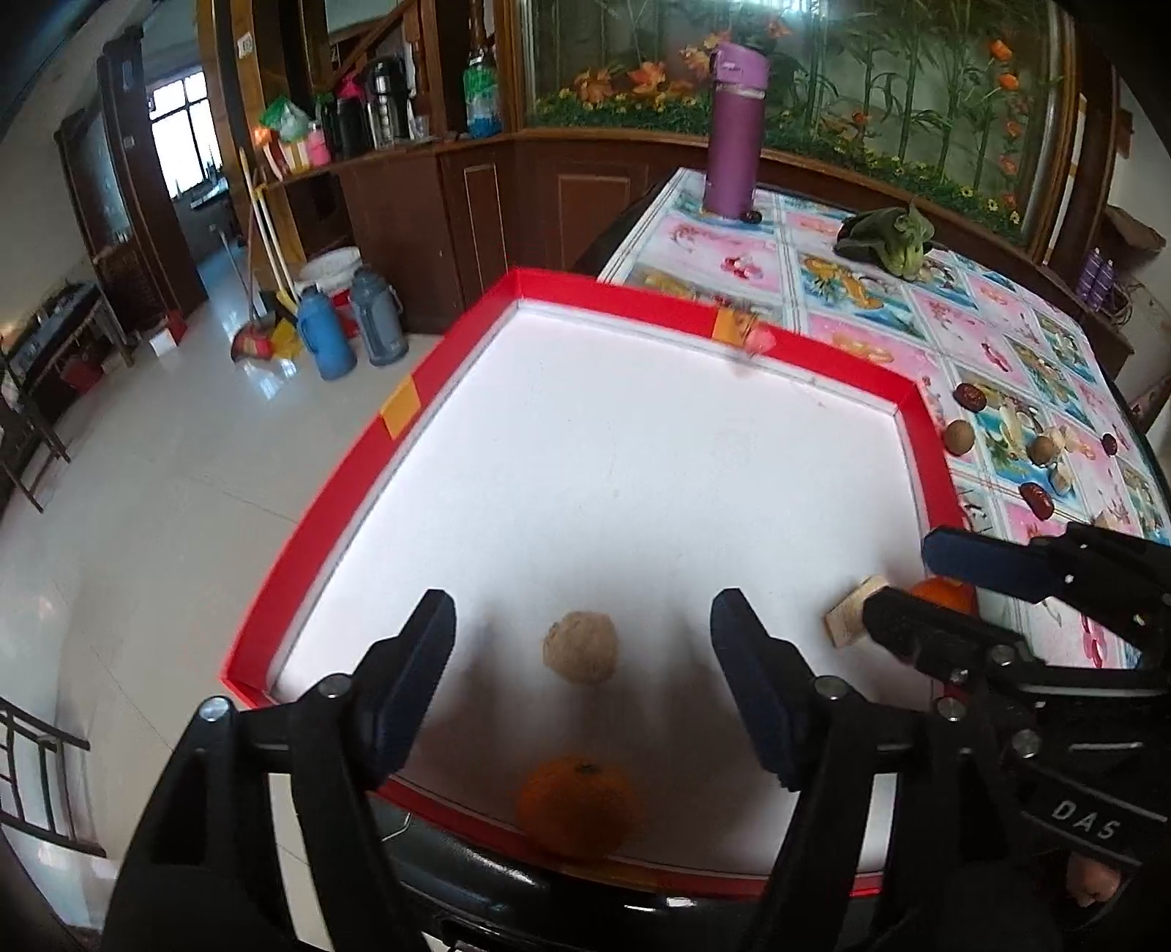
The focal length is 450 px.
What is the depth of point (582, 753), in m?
0.12
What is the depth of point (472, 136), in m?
1.06
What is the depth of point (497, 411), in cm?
21.3
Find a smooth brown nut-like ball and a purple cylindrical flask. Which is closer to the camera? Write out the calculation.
Smooth brown nut-like ball: pixel (579, 646), depth ≈ 13.0 cm
Purple cylindrical flask: pixel (730, 117), depth ≈ 35.3 cm
Comparison: 13.0 < 35.3
Closer: smooth brown nut-like ball
